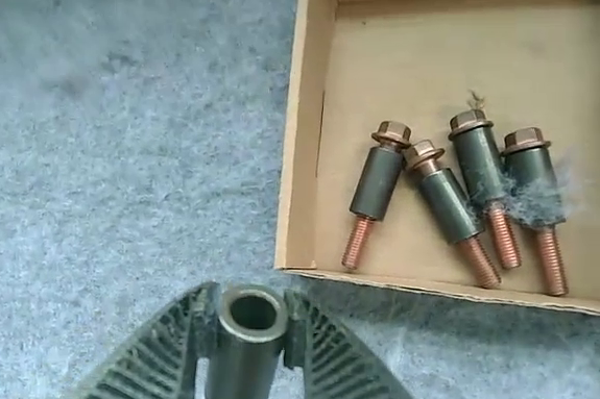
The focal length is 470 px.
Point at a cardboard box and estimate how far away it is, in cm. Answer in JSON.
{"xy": [394, 44], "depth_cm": 24.4}
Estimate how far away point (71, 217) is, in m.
0.30
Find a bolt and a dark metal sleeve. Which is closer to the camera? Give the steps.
Bolt: at (383, 165), depth ≈ 22.3 cm
Dark metal sleeve: at (253, 316), depth ≈ 11.7 cm
Depths: 11.7 < 22.3
Closer to the camera: dark metal sleeve
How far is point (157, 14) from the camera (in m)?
0.30
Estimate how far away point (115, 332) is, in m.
0.28
